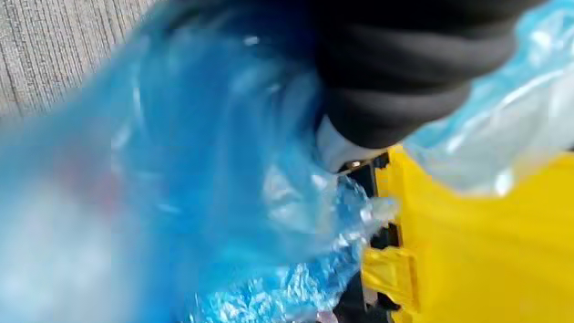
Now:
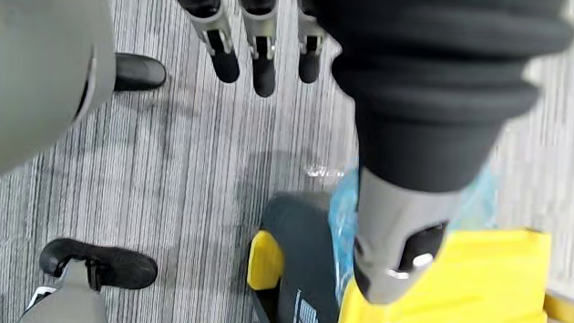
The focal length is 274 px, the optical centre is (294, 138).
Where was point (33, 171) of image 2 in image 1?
out of view
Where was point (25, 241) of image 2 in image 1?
out of view
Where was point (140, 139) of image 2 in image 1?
out of view
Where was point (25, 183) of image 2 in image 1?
out of view
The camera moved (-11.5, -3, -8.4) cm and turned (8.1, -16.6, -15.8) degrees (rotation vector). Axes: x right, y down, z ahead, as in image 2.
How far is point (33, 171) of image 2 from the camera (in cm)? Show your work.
Match in image 1: out of view, so can't triangulate
Depth by eye: about 48.3 cm
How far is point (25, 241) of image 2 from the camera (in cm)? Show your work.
Match in image 1: out of view, so can't triangulate
Depth by eye: about 47.9 cm
